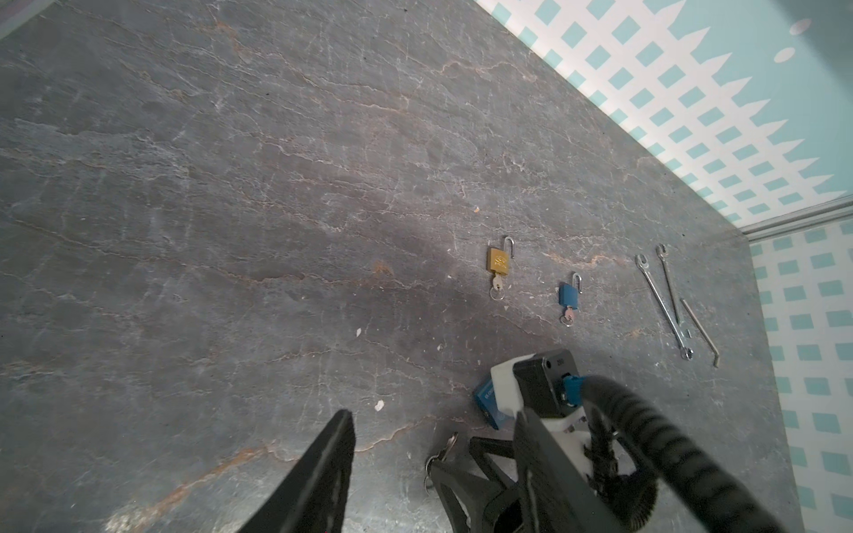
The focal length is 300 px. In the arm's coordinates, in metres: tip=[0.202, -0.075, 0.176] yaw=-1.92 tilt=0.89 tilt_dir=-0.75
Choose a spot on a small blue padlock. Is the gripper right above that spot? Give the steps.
Small blue padlock: pixel (570, 289)
Spot straight below the gripper: (334, 392)
Offset right in the picture ≈ 0.277 m
Offset up in the picture ≈ 0.103 m
Picture right, in the arm's axes = (cos(yaw), sin(yaw)) = (cos(-1.92), sin(-1.92)) = (-0.342, -0.940)
Picture up, in the arm's axes = (-sin(yaw), cos(yaw)) = (0.940, -0.342)
Move = offset right * picture right + offset up * picture up = 0.277 * (-0.342, -0.940) + 0.103 * (0.940, -0.342) = (0.002, -0.296) m
Target = tip + move = (0.202, -0.075) + (0.002, -0.296) = (0.204, -0.371) m
Length of the move = sqrt(0.002^2 + (-0.296)^2) = 0.296 m
Lined up (within 0.02 m)? 0.296 >= 0.02, so no
